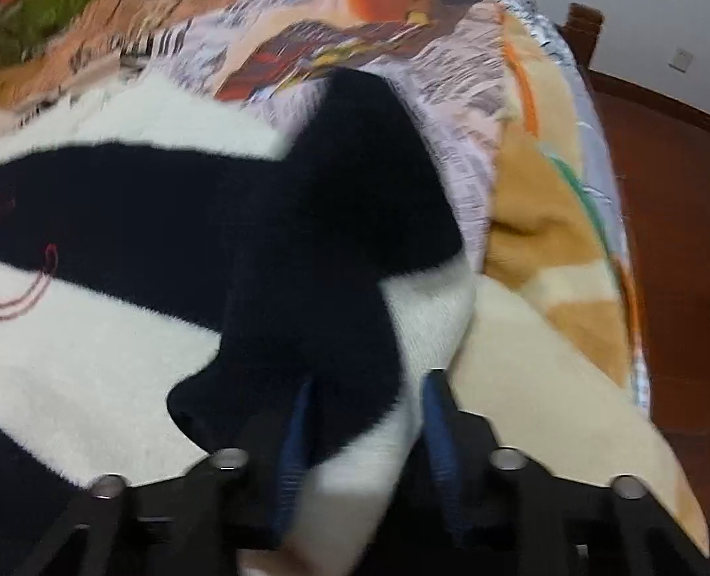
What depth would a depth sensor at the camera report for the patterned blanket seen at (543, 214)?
0.194 m
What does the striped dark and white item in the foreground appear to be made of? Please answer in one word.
Fabric
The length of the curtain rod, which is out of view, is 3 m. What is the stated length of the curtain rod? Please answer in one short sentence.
The stated length of the curtain rod is 3 m.
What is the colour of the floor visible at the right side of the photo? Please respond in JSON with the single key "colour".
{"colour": "reddish-brown"}
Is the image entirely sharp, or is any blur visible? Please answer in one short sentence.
The image is not entirely sharp, as some blur is visible.
